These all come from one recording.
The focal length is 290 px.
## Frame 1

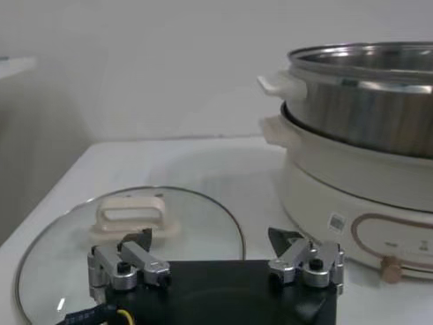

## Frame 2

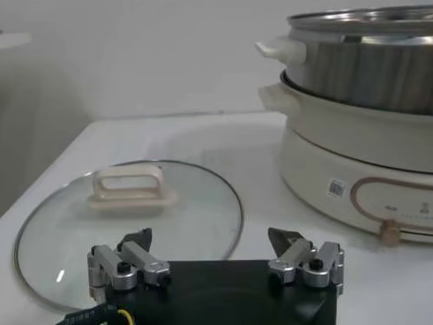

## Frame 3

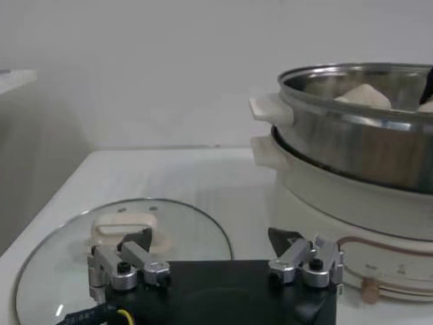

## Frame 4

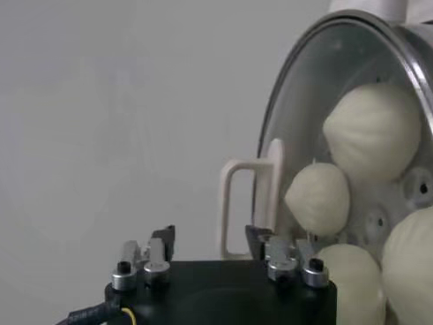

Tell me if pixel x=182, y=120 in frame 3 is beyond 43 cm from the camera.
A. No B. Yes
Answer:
B. Yes
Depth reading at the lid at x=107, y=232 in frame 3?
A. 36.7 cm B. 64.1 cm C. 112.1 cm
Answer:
A. 36.7 cm
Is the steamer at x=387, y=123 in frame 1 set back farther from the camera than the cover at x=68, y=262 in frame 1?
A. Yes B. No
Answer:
B. No
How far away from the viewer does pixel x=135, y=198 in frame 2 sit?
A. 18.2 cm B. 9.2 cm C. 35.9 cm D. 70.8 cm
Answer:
C. 35.9 cm
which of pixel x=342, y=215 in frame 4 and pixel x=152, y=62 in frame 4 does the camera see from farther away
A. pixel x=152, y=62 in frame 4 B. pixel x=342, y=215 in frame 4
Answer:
A. pixel x=152, y=62 in frame 4
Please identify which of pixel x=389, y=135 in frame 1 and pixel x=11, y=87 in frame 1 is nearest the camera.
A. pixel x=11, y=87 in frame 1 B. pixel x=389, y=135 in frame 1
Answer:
B. pixel x=389, y=135 in frame 1
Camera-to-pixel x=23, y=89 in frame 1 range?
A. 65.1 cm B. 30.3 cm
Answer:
A. 65.1 cm
